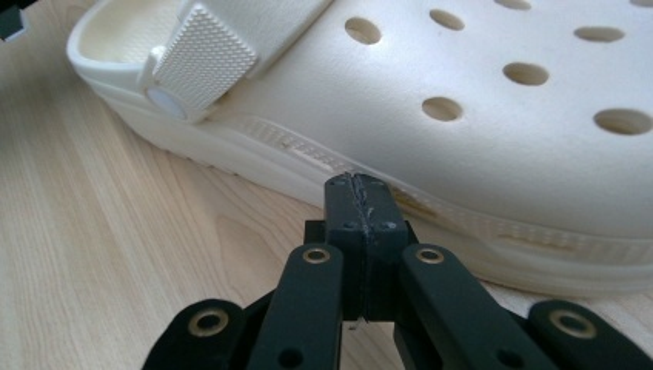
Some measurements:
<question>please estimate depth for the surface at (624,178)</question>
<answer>approx. 8.2 centimetres</answer>
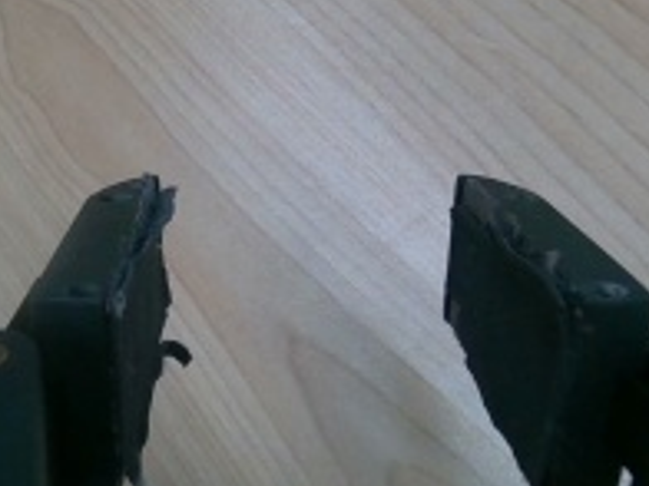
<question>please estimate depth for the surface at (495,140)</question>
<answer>approx. 16.3 centimetres</answer>
